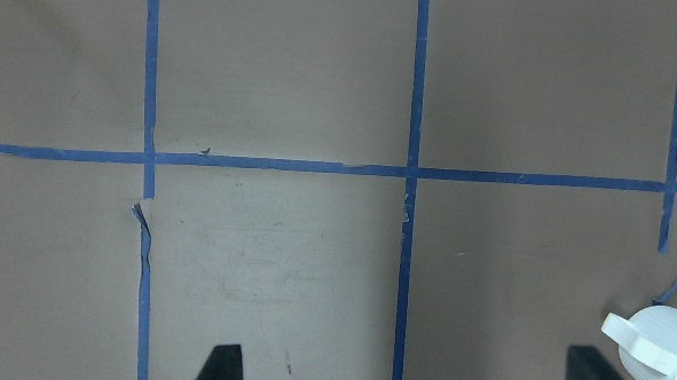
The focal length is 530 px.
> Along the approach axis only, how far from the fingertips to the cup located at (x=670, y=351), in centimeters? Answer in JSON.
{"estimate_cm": 24.9}
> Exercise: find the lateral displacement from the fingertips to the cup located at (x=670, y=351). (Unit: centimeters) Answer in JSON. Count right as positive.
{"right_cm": 23.6}
